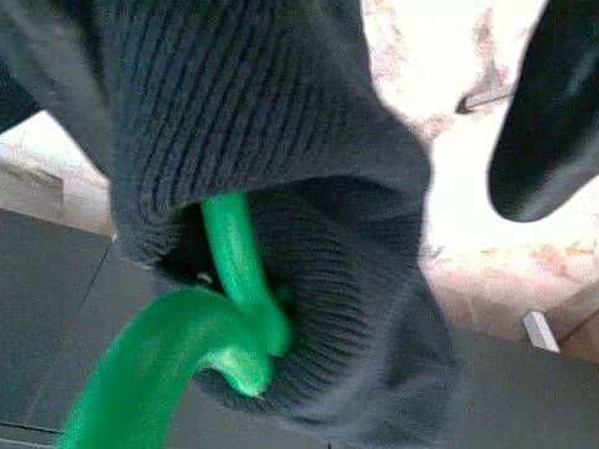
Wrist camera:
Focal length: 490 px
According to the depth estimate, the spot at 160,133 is 6 cm from the camera.
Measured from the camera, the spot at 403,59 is 83 cm away.
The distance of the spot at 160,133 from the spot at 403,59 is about 85 cm.
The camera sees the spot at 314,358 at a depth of 8 cm.
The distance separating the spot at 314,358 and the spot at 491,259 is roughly 111 cm.
